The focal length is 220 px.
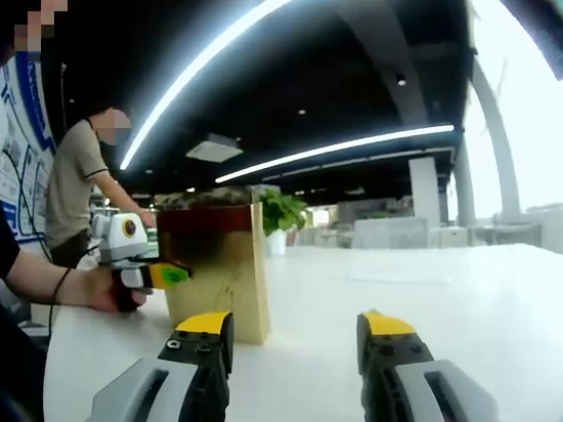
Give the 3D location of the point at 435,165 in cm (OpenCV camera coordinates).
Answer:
(416.0, -127.5, 474.4)

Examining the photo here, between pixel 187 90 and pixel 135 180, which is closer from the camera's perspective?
pixel 187 90

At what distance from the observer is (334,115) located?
3.45m

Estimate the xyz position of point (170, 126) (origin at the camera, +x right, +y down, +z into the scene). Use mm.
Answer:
(-2135, -1620, 3554)

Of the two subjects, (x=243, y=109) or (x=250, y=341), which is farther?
(x=243, y=109)

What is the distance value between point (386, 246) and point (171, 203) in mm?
1132

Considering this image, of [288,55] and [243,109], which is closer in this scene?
[288,55]

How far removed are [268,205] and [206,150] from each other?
12.957ft

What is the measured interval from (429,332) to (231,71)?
3.09m

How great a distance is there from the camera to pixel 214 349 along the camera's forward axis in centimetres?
6.6

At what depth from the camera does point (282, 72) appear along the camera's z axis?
2469mm

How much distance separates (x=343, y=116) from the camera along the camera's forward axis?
3.44 m

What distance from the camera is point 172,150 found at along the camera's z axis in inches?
174.49

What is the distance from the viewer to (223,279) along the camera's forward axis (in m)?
0.22

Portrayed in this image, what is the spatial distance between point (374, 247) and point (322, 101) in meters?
2.76

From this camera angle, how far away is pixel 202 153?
4.51 metres

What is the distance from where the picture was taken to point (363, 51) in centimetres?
195.9

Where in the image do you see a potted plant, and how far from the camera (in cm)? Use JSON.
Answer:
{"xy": [279, 213], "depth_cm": 96.3}

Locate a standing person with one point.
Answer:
[79, 192]

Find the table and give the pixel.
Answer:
(478, 309)
